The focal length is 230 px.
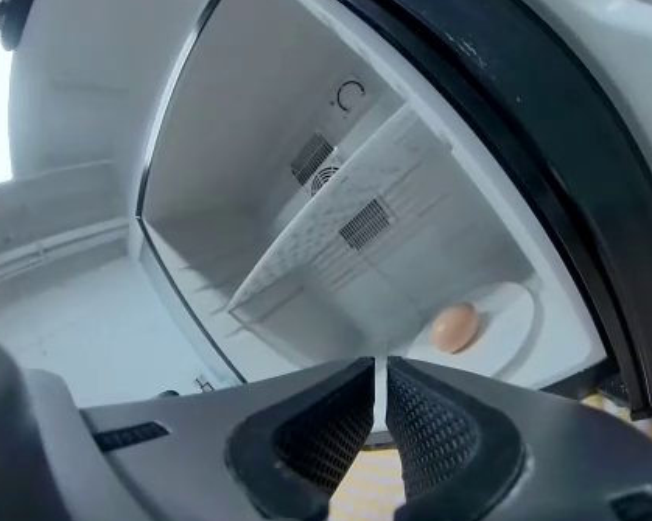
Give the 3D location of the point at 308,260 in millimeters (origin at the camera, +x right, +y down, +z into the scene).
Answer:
(-33, 0, 453)

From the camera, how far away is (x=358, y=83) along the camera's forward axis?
0.953 ft

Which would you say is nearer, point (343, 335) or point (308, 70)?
point (308, 70)

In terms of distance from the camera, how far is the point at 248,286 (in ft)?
1.011

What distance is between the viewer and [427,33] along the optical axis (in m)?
0.053

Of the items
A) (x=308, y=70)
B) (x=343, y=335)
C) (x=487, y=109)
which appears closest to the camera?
(x=487, y=109)

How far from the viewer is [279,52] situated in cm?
22.0

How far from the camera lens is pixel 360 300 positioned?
0.427 meters

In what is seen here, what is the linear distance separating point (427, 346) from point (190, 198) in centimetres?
40.9

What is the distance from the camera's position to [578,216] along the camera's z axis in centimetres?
4.8

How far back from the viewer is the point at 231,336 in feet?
1.112

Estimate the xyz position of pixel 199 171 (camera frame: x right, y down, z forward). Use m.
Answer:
(-0.192, -0.127, 0.330)

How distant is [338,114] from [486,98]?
0.326 meters

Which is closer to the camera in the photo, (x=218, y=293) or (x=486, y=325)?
(x=486, y=325)

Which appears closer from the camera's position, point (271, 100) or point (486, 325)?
point (486, 325)

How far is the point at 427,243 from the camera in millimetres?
328

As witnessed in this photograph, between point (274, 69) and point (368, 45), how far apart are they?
198 mm

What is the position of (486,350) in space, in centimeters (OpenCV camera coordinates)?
(13.8, 8.4, 17.2)

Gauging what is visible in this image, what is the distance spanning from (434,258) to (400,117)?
24.3 centimetres

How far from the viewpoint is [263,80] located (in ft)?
0.817

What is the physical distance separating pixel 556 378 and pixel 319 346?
1.155 ft

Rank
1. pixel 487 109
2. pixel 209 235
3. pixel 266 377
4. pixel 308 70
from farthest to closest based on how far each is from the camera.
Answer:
1. pixel 209 235
2. pixel 266 377
3. pixel 308 70
4. pixel 487 109

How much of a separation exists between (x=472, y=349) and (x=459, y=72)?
0.729 feet
